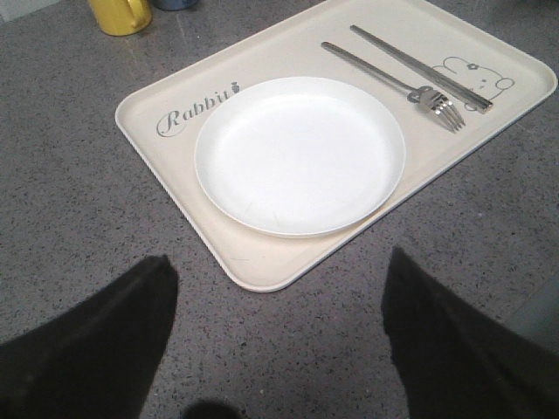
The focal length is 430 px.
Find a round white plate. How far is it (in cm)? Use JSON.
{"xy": [300, 156], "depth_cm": 39.0}
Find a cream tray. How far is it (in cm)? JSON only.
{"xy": [162, 117], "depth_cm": 43.6}
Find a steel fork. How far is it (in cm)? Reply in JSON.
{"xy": [425, 96], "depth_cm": 42.6}
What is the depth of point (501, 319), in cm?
29.7
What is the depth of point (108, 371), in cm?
8.2
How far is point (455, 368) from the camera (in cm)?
8.0
